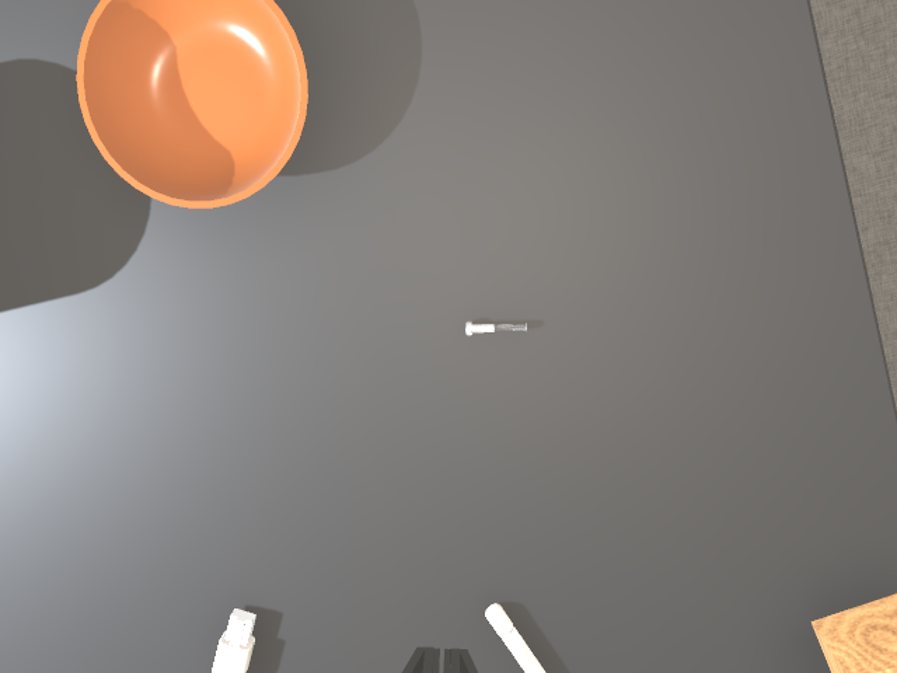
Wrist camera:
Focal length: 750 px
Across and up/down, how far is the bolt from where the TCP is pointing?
18mm right and 27mm up

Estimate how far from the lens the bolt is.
About 341mm

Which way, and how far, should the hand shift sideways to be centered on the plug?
111mm left

